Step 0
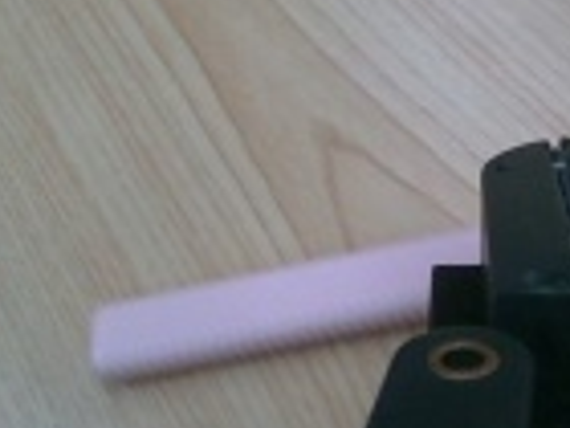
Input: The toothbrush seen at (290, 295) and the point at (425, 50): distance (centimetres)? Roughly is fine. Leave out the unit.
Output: 5
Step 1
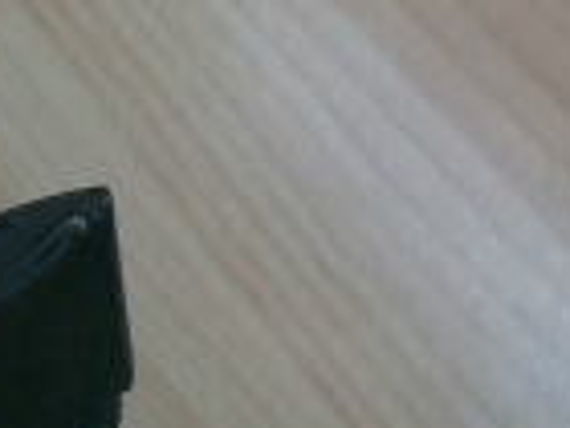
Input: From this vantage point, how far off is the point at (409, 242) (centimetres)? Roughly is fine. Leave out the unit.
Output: 18
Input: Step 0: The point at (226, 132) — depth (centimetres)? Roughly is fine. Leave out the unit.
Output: 16
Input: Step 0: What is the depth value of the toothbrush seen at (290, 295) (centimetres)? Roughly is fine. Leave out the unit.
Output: 15
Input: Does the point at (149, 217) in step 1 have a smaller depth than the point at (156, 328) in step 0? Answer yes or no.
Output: No
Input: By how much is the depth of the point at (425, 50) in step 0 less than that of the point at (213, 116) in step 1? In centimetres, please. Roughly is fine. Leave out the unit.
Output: 4
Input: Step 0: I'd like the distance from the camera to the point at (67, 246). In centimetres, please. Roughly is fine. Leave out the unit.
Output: 17
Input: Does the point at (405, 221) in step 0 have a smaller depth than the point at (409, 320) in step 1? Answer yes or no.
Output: Yes
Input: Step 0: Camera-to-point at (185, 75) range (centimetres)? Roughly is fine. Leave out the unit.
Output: 17
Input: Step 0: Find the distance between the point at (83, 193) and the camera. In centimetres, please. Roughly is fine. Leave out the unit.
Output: 17
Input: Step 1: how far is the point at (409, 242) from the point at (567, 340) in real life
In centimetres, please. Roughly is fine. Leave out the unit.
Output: 4
